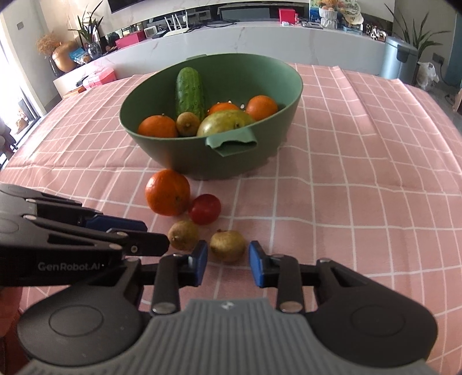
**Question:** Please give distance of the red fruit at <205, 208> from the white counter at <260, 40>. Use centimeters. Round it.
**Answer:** Just about 154 centimeters.

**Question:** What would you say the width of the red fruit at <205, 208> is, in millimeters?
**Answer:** Probably around 26 millimeters.

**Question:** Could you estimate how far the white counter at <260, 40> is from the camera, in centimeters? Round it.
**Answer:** 123 centimeters, roughly.

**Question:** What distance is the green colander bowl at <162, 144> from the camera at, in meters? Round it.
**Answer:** 0.15 meters.

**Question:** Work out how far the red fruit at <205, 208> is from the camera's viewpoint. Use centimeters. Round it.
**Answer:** It's roughly 18 centimeters from the lens.

